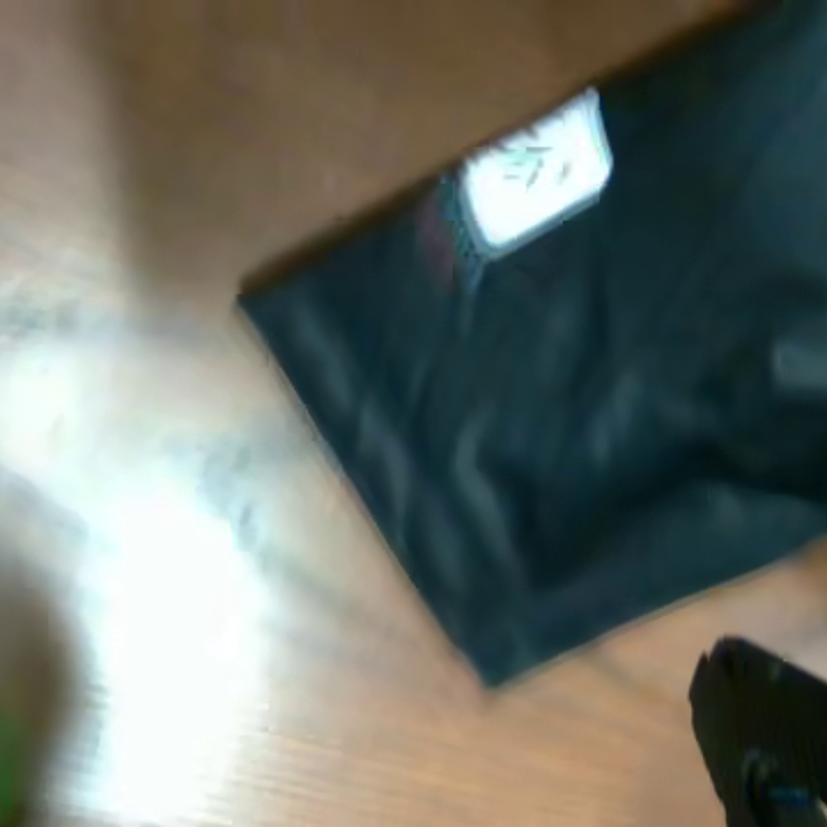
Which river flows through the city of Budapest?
The Danube
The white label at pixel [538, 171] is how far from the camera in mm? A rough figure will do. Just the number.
186
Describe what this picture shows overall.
A dark, slightly wrinkled flat item with a white patch near its upper edge lies on a light brown, wood-like surface. Bright light glares off the surface on the left, and part of a black object shows in the lower right corner. The picture is rather blurry.
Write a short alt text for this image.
A blurry close-up of a dark, wrinkled flat item with a white patch on a shiny brown surface.
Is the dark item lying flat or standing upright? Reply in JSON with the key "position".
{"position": "lying flat"}
